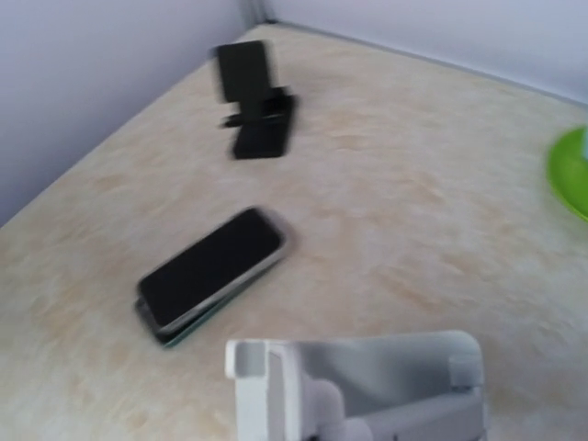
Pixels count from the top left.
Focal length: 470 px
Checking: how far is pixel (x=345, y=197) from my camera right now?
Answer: Estimated at 0.489 meters.
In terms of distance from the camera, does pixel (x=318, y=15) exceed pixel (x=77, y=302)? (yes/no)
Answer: yes
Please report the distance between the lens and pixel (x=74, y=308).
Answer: The camera is 0.471 meters from pixel (x=74, y=308).
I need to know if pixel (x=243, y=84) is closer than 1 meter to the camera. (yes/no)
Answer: yes
